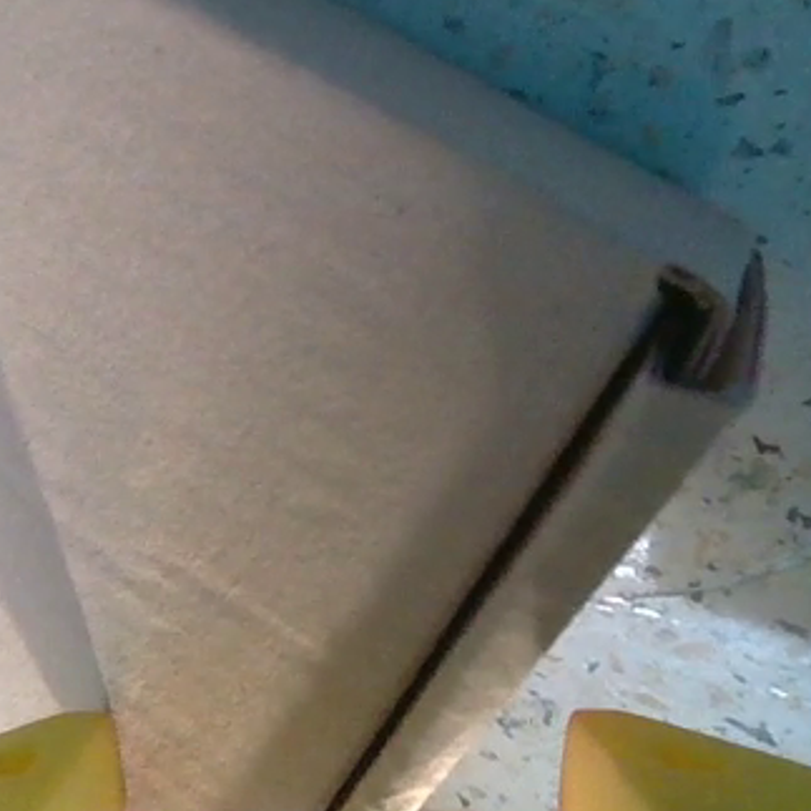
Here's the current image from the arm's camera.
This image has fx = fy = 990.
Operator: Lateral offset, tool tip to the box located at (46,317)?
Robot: Left: 0.9 inches.
